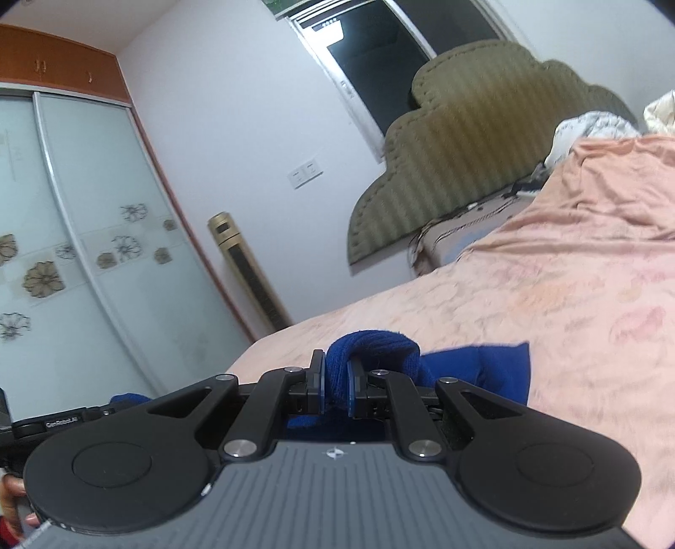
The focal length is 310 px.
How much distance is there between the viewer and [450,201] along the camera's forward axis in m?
1.464

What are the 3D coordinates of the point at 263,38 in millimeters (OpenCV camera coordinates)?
(-413, -1429, 1389)

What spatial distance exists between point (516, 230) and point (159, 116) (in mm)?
2032

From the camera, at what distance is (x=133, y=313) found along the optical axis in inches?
43.88

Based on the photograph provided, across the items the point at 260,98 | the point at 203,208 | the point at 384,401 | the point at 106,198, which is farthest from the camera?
the point at 203,208

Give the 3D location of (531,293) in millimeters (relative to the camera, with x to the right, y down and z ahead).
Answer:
(312, 16, 430)

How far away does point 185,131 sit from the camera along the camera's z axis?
1.587 metres

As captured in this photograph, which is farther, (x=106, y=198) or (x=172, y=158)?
(x=172, y=158)

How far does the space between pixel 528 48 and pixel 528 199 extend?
3.612 ft

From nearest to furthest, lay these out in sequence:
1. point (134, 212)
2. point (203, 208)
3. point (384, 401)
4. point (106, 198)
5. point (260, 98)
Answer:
point (384, 401) < point (106, 198) < point (134, 212) < point (260, 98) < point (203, 208)

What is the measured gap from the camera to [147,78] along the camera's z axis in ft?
4.946

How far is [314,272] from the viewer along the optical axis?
1705 mm

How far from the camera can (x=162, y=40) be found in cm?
142.5

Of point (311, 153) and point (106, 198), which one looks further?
point (311, 153)

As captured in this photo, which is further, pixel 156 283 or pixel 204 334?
pixel 204 334

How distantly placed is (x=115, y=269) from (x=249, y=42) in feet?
4.798

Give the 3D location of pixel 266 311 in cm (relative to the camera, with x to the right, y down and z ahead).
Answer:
(-33.5, 13.7, 152.0)

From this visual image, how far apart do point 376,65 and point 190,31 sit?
1.261m

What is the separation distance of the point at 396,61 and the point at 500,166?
80.5 cm

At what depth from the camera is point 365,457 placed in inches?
2.17

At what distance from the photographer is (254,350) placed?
0.954 metres

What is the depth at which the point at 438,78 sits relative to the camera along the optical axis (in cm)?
129.3

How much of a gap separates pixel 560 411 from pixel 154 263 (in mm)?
1591
